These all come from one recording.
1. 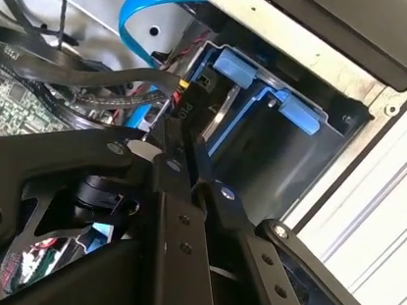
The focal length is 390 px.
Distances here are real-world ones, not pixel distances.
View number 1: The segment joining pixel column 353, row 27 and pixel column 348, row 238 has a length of 25.1cm.
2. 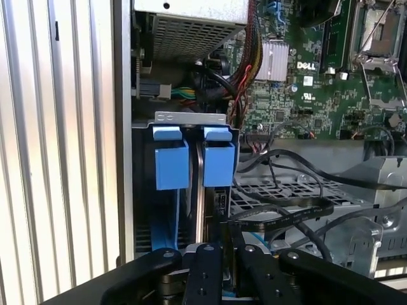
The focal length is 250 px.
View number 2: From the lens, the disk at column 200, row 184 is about 16.8cm away.
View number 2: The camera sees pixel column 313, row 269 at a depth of 9.1cm.
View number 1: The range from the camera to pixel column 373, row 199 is 33.6cm.
